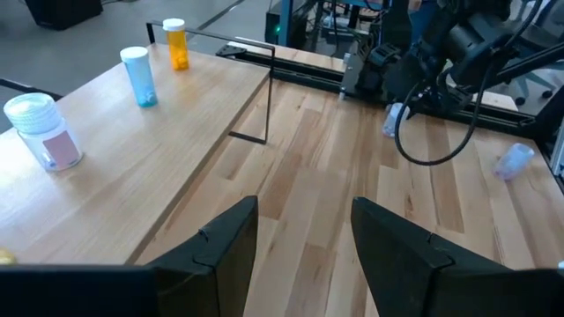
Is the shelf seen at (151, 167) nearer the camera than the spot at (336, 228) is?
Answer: Yep
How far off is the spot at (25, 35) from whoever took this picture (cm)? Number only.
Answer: 252.0
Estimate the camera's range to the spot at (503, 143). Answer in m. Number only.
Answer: 0.585
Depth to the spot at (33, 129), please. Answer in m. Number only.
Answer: 0.222
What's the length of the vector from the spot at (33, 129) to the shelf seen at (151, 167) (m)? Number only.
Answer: 0.091
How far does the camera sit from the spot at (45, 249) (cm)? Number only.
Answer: 20.3
